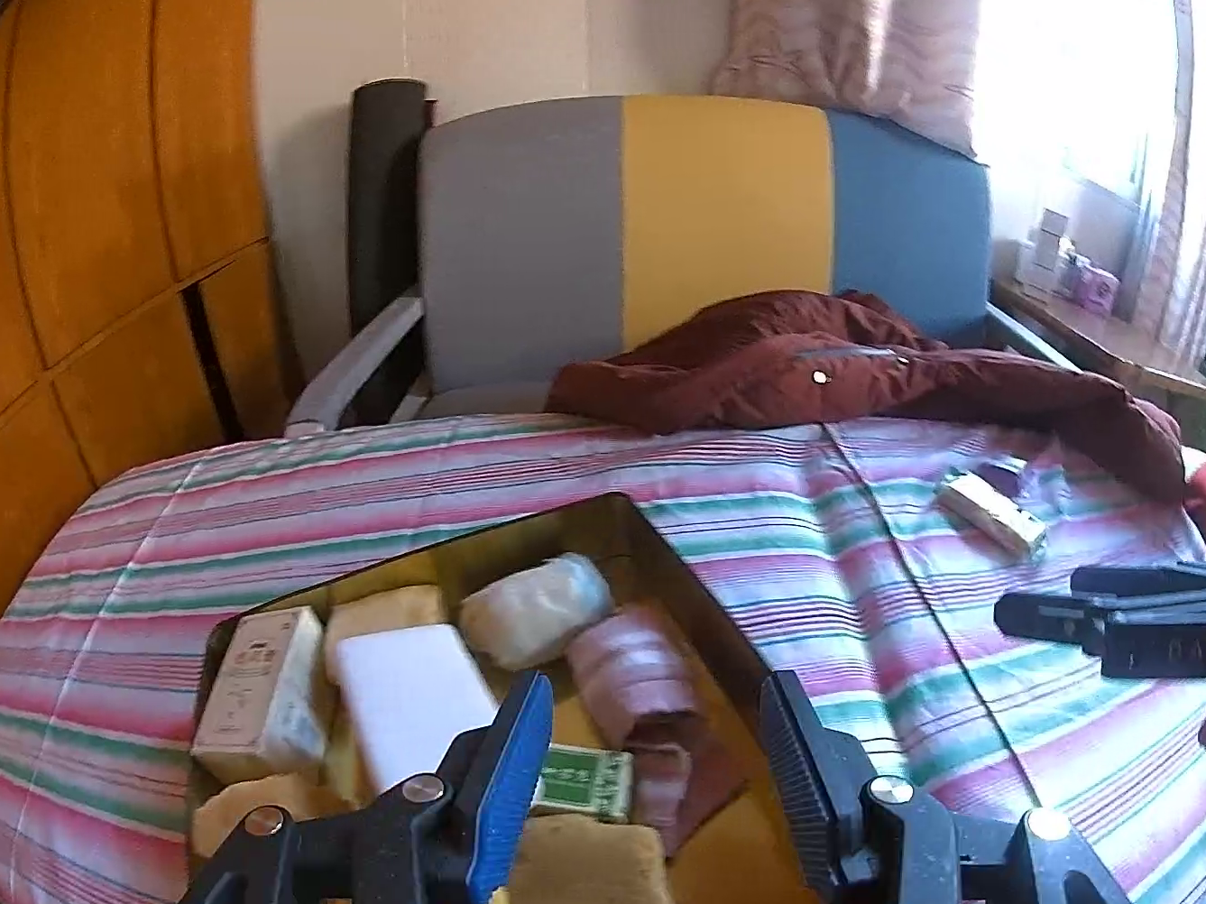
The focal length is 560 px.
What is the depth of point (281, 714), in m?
0.209
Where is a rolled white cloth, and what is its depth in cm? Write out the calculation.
Location: (538, 600)
Edges: (518, 572), (557, 659)
Size in pixels = √((557 − 518)² + (659 − 572)²) = 95 px
Physical size ≈ 5.0 cm
Depth = focal length × physical size ÷ size in pixels = 560 × 5.0 ÷ 95 = 29.5 cm
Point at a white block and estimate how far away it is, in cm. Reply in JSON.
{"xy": [407, 690], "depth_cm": 19.7}
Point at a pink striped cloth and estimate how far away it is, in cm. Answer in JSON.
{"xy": [632, 672], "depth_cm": 24.2}
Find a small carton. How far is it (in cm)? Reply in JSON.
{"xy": [262, 699], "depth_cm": 20.7}
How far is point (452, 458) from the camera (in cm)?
44.8
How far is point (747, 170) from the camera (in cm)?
80.7
